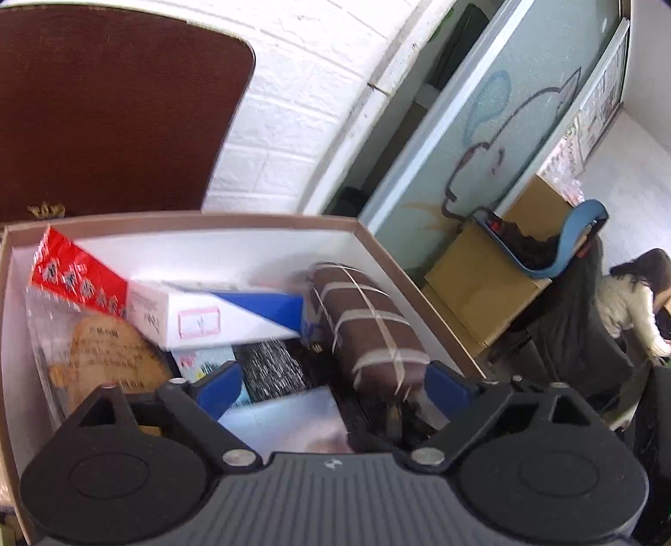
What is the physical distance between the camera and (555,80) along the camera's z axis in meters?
0.69

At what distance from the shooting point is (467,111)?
1.916 feet

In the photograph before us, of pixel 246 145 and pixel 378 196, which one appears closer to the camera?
pixel 246 145

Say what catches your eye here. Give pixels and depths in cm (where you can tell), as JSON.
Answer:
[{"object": "person", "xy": [631, 304]}, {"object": "bagged snack", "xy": [110, 361], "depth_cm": 13.9}, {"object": "cardboard box", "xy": [404, 281], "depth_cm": 28.6}, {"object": "red packet", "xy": [75, 270], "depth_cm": 14.8}, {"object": "white brick wall", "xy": [303, 101], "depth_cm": 40.2}, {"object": "blue chair", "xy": [566, 240], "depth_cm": 69.8}]

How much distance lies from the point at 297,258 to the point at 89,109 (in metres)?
0.26

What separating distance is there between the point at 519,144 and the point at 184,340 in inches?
42.57

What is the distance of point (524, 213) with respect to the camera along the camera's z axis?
1087 mm

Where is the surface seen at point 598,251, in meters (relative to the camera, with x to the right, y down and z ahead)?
(1.147, -0.110, 1.047)

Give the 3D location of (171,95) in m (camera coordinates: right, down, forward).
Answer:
(-0.158, -0.175, 0.248)

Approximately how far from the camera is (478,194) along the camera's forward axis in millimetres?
949

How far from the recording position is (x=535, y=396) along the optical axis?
0.259 feet

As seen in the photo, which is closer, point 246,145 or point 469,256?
point 246,145

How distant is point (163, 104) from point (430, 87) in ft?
6.20

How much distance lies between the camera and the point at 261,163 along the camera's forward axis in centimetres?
44.3

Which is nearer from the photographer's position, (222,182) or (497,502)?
(497,502)

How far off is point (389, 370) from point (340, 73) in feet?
1.32

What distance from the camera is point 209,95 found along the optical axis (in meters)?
0.27

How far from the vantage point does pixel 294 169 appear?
489 millimetres
